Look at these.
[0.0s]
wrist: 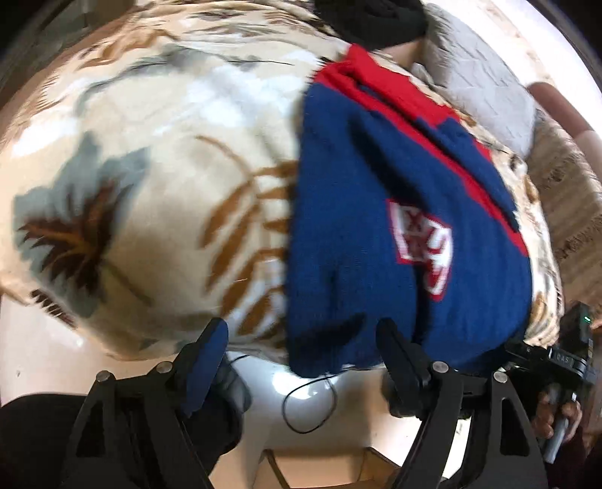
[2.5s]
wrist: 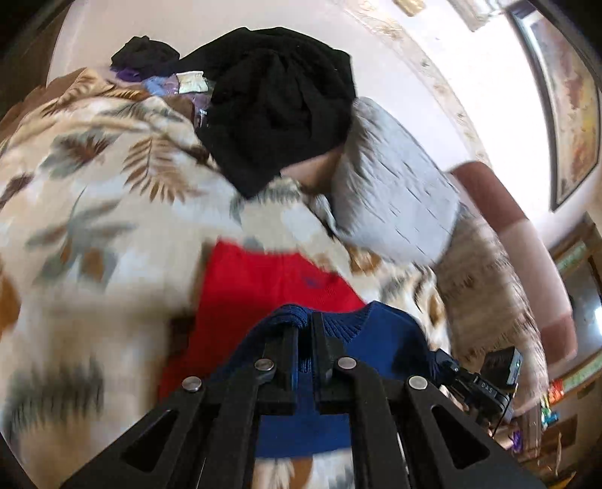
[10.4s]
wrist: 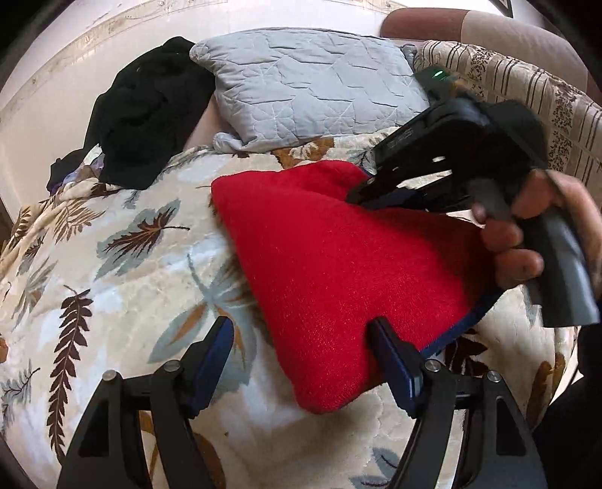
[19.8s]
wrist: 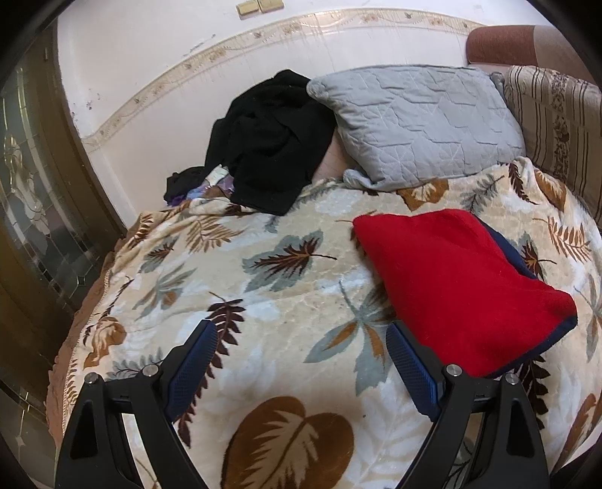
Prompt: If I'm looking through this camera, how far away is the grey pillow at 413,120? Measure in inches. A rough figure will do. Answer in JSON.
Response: {"value_in": 16}

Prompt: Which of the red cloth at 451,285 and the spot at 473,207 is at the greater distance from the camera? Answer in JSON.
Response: {"value": "spot at 473,207"}

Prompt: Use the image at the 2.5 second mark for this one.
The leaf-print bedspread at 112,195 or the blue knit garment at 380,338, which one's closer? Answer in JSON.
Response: {"value": "blue knit garment"}

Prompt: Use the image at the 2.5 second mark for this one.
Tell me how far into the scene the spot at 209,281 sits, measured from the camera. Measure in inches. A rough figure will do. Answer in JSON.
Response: {"value_in": 11}

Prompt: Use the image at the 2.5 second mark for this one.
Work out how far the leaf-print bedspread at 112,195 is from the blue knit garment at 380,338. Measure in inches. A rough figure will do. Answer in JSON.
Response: {"value_in": 14}

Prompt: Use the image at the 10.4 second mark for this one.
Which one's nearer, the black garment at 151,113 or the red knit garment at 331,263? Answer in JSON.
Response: {"value": "red knit garment"}

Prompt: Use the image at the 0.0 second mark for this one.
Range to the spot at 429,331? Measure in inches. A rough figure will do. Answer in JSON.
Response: {"value_in": 5}

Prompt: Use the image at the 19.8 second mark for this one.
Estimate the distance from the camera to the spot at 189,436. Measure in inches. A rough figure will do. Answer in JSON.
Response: {"value_in": 7}

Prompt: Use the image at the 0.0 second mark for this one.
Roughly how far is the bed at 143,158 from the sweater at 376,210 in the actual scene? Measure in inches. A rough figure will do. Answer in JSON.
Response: {"value_in": 6}

